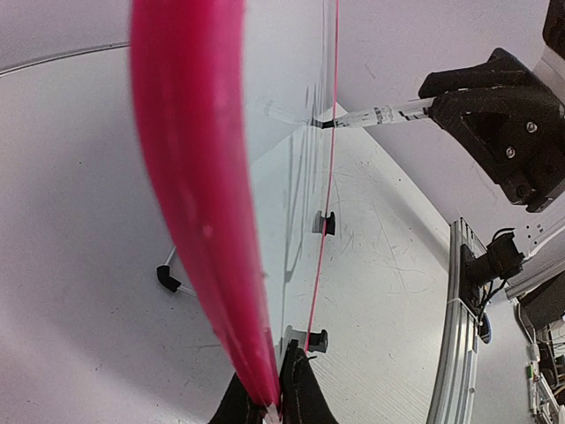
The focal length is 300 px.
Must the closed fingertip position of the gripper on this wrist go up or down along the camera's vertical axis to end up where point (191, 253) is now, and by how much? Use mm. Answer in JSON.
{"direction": "up", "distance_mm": 45}

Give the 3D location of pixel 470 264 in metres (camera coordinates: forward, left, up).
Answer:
(0.565, -0.434, -0.129)

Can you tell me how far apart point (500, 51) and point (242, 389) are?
0.785ft

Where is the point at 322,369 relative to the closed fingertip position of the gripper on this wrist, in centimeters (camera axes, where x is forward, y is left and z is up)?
(18.4, -4.9, -11.7)

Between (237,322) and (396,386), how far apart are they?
370 mm

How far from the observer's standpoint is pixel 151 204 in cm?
28.3

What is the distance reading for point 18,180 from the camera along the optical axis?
0.211 m

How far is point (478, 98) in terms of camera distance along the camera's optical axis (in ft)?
0.392

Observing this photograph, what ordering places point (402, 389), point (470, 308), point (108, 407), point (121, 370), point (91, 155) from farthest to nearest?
point (470, 308) → point (402, 389) → point (91, 155) → point (121, 370) → point (108, 407)

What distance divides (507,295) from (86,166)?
104.7 centimetres

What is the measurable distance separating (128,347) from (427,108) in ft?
0.847

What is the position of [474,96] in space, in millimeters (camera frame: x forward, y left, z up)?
(120, -99, 55)

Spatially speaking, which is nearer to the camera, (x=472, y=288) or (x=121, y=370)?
(x=121, y=370)

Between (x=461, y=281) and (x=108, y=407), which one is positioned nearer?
(x=108, y=407)

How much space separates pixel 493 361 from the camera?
0.466m

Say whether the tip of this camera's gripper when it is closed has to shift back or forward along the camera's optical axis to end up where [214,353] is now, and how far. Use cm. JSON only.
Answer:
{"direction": "forward", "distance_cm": 14.1}

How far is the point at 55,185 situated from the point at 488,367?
763mm

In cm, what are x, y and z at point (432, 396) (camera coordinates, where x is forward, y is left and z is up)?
(33.1, -22.5, -27.2)

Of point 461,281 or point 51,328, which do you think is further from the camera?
point 461,281

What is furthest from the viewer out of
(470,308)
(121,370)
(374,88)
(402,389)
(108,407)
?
(374,88)

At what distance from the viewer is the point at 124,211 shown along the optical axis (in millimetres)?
262

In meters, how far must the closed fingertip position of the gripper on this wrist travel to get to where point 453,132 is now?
0.138

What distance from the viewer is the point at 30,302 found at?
6.72 inches

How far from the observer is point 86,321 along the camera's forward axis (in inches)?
7.51

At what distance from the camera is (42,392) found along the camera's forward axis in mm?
141

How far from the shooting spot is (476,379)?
0.402 m

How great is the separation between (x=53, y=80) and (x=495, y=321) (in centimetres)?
97.7
